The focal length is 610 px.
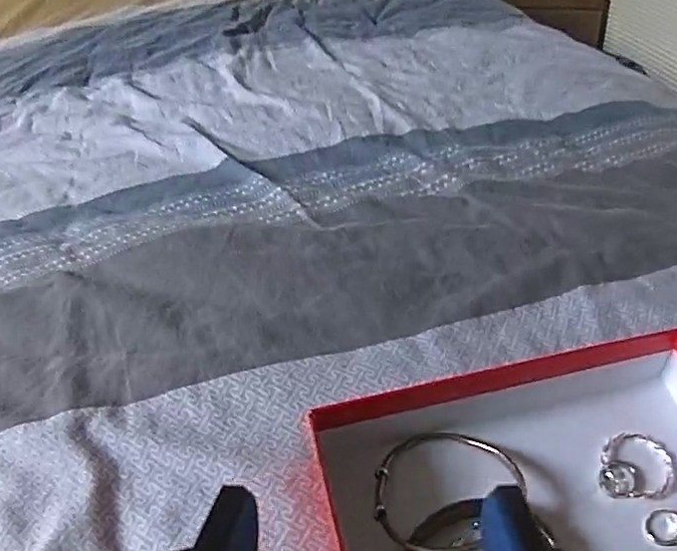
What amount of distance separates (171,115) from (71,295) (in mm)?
300

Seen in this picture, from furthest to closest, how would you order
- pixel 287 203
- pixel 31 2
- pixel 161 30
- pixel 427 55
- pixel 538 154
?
1. pixel 31 2
2. pixel 161 30
3. pixel 427 55
4. pixel 538 154
5. pixel 287 203

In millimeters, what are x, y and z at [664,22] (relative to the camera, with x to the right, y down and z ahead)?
(829, -683, 1334)

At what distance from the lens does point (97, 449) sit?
29.2 centimetres

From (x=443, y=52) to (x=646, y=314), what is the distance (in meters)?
0.529

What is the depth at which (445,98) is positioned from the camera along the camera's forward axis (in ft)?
2.074

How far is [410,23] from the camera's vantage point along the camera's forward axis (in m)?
0.888

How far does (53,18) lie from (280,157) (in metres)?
0.834

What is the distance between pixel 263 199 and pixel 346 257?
0.105 m

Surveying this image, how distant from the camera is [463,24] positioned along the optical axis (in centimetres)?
86.5

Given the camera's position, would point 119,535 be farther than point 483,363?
No

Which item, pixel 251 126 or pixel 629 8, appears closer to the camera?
pixel 251 126

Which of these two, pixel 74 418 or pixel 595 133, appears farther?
pixel 595 133

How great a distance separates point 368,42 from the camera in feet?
2.648

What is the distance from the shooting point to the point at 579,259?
386 millimetres

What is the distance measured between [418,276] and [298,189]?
14.7 centimetres

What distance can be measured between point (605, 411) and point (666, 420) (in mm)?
36

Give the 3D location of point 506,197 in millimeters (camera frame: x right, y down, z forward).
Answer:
(128, -61, 458)

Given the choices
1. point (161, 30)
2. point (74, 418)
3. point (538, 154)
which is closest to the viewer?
point (74, 418)

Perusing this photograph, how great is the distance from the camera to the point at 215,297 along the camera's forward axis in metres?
0.381

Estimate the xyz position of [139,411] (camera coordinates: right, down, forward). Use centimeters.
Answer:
(-10.8, 7.1, 31.1)

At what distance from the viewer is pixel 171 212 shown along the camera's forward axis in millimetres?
467

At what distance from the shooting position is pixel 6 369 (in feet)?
1.120
